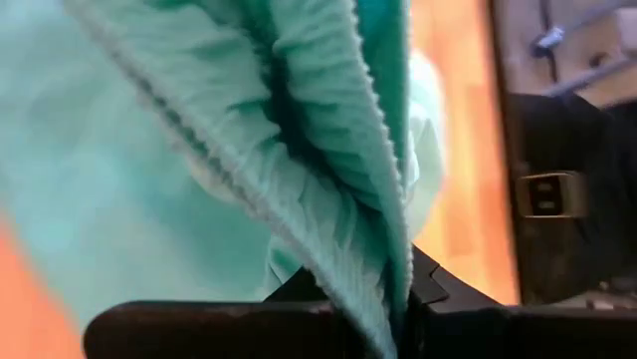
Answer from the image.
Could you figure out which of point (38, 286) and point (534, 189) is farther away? Point (534, 189)
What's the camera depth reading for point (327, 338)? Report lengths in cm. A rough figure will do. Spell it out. Four centimetres
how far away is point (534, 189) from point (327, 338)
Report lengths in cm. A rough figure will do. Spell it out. Thirty-six centimetres
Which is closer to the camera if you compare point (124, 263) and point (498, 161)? Point (124, 263)
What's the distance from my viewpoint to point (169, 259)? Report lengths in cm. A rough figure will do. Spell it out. Twenty-one centimetres
